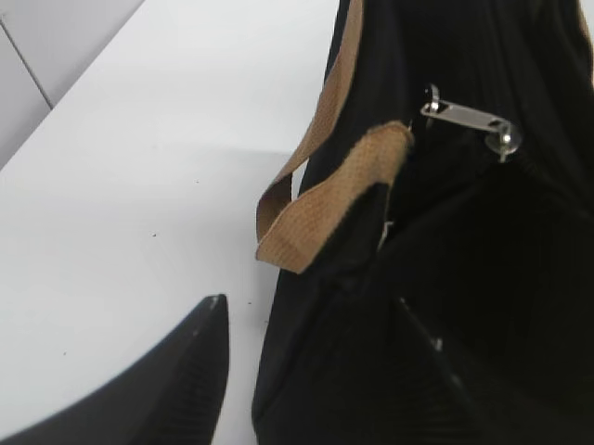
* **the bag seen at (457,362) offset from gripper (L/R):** right: 1.1 inches
